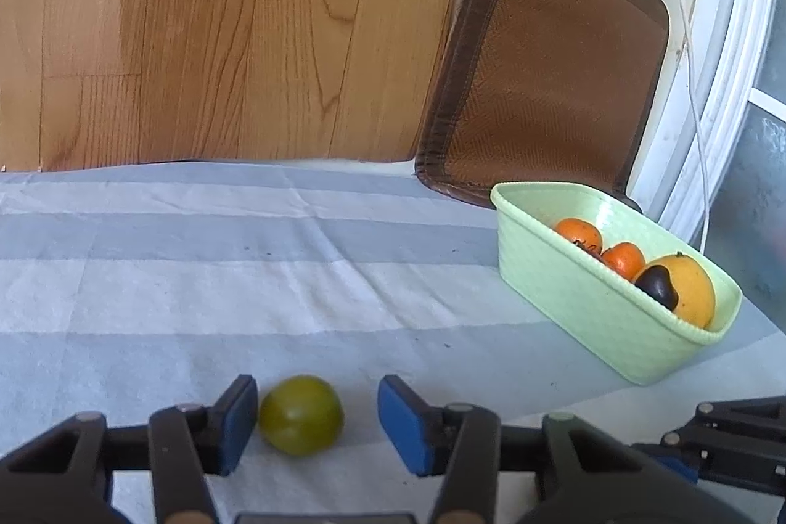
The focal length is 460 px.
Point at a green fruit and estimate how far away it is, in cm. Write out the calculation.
Location: (301, 416)
Edge pixels: (266, 440), (336, 393)
Apparent span = sqrt((336 - 266)^2 + (440 - 393)^2) = 84 px
Physical span: about 2.8 cm
Depth = focal length * physical span / apparent span = 460 * 2.8 / 84 = 15.3 cm
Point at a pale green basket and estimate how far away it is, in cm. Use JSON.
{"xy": [629, 330], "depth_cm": 20.0}
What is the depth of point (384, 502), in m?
0.140
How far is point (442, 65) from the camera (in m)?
0.395
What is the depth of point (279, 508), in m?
0.132
